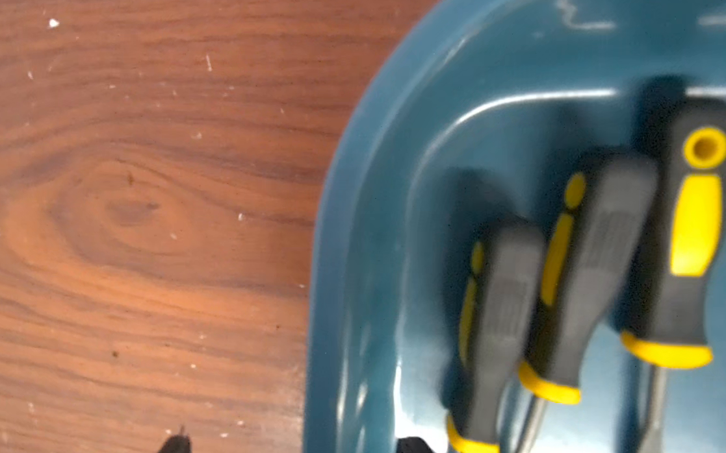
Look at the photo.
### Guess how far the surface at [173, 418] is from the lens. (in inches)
5.8 in

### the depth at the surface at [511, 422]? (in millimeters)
140 mm

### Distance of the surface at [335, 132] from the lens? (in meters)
0.131 m

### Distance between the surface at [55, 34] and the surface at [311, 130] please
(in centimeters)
9.2 cm

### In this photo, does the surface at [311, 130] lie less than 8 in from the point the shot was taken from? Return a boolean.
true

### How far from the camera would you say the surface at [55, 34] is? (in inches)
5.0 in

